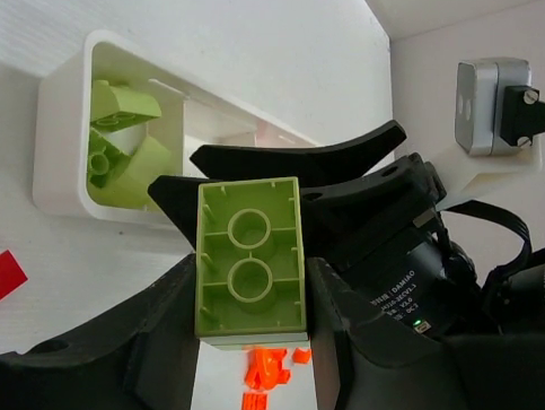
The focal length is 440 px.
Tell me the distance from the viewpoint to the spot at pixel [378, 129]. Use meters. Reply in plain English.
From the viewpoint of this photo, the spot at pixel [378, 129] is 0.251 meters away.
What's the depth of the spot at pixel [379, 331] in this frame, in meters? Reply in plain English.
From the viewpoint of this photo, the spot at pixel [379, 331] is 0.082 meters away.
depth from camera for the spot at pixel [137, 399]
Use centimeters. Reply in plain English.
The range from the camera to the spot at pixel [137, 399] is 7.1 centimeters.
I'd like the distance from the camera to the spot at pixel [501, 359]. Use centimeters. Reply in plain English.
Along the camera's viewing axis, the spot at pixel [501, 359] is 3.2 centimeters out.
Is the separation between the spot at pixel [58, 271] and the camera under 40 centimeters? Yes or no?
yes
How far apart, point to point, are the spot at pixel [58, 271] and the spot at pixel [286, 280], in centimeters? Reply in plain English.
A straight line from the spot at pixel [58, 271] to the spot at pixel [286, 280] would be 18.7 centimeters long.
